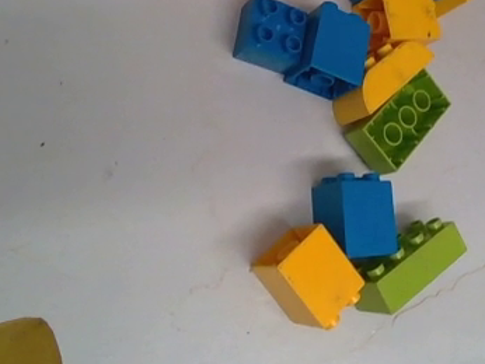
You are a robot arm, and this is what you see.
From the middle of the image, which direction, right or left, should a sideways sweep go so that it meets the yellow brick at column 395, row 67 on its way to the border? right
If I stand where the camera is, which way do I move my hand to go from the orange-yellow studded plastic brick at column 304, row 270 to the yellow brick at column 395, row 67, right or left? right
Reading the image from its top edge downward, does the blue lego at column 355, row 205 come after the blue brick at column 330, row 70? yes
